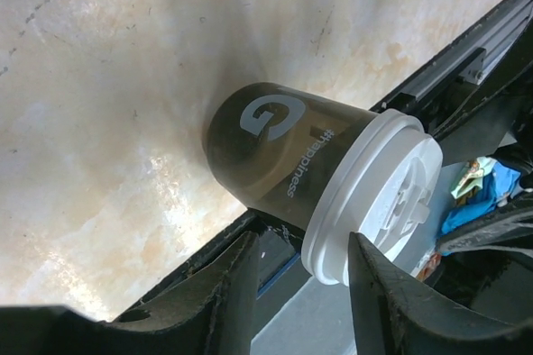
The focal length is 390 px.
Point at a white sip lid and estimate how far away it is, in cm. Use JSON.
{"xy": [376, 195], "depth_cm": 14.9}
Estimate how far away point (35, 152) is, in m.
0.147
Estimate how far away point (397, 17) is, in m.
0.314
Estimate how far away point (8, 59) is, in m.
0.127
